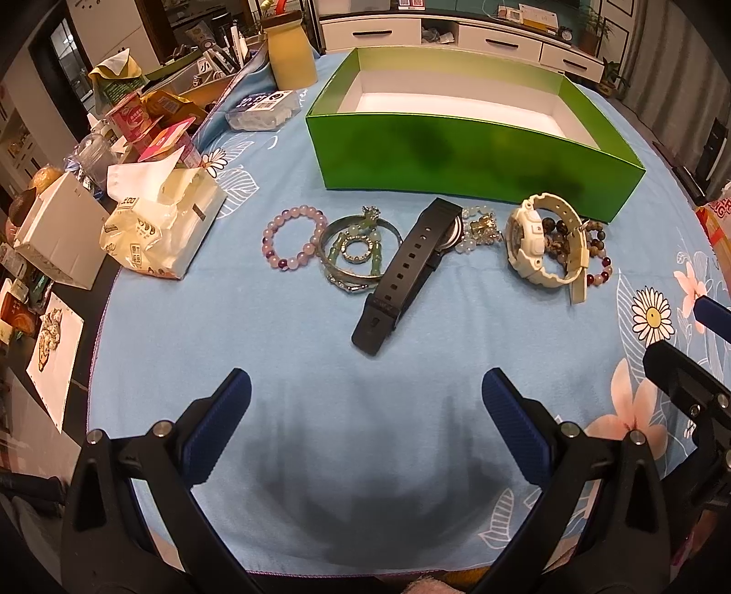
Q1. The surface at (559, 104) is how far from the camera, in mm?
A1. 242 mm

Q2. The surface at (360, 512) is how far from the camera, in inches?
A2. 5 in

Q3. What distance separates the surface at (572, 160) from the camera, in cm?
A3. 15 cm

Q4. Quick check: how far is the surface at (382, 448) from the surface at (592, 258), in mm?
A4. 215 mm

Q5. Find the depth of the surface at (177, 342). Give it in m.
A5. 0.18 m

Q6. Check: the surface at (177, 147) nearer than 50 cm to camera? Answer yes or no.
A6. yes

